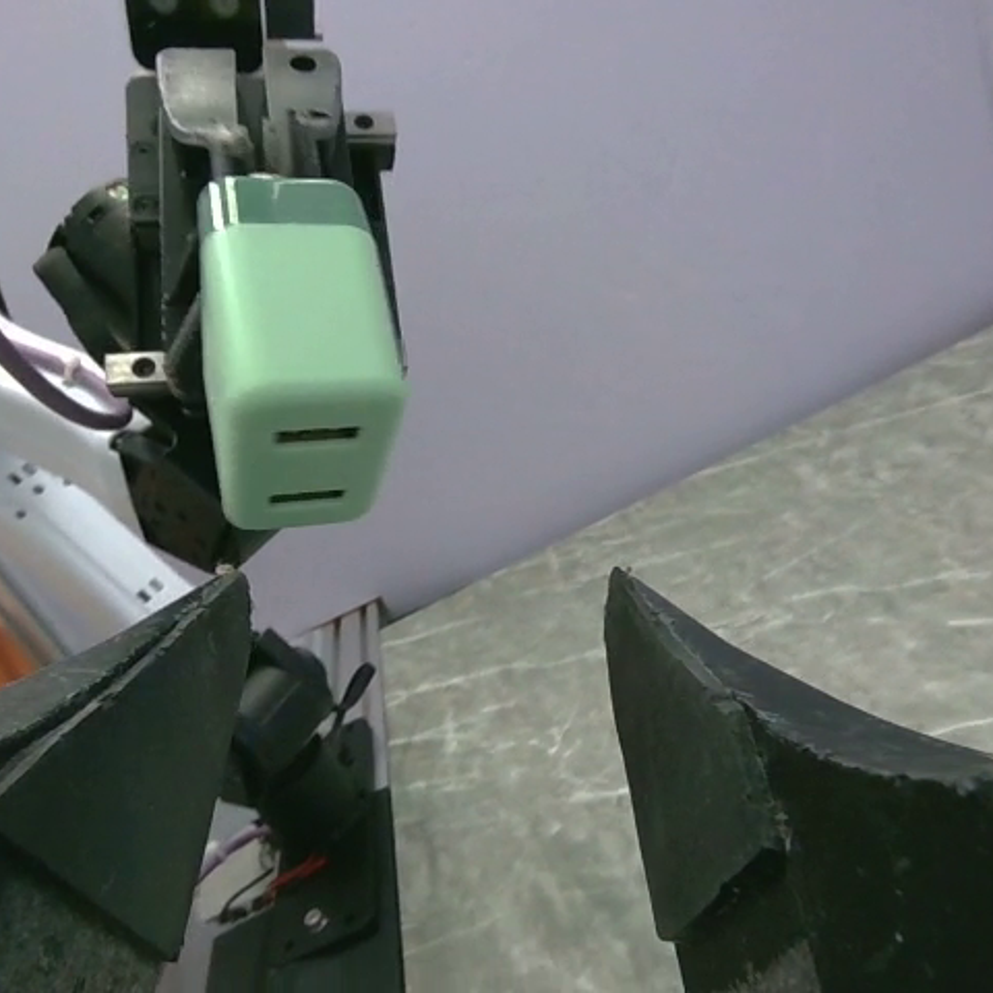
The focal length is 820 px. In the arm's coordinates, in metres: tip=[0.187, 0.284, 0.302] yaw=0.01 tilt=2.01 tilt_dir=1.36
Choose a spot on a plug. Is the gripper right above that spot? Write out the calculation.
Plug: at (298, 352)
Where the gripper would land: (422, 593)
Gap right in the image: about 0.006 m (measured in the arm's xy plane; from this camera angle, the point appears left of the landing spot)
Gap up in the image: about -0.014 m (measured in the arm's xy plane; from this camera angle, the point appears above the landing spot)
Image right, in the arm's axes = (cos(yaw), sin(yaw)) = (cos(0.01), sin(0.01)) = (1.000, 0.010)
Image up, in the arm's axes = (-sin(yaw), cos(yaw)) = (-0.010, 1.000)
Move = gap right * image right + gap up * image up = 0.006 * (1.000, 0.010) + (-0.014) * (-0.010, 1.000) = (0.006, -0.014) m
Goal = tip + move = (0.187, 0.284) + (0.006, -0.014) = (0.193, 0.270) m
Length of the move = sqrt(0.006^2 + (-0.014)^2) = 0.015 m
Lined up (within 0.02 m)? 0.015 < 0.02, so yes
